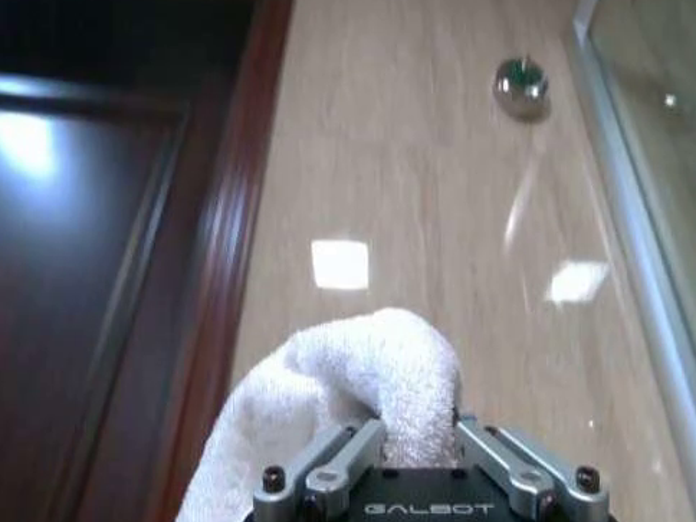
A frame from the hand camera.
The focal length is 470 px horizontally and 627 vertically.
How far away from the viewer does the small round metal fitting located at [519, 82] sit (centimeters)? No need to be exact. 73 centimetres
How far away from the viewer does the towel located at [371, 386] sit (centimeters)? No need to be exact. 19 centimetres
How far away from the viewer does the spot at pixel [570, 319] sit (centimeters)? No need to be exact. 57 centimetres
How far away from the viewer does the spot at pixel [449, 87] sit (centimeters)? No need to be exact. 76 centimetres
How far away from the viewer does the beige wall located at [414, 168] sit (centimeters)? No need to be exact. 68 centimetres
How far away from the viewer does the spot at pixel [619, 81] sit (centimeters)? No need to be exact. 70 centimetres
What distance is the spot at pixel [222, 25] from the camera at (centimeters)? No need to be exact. 87 centimetres
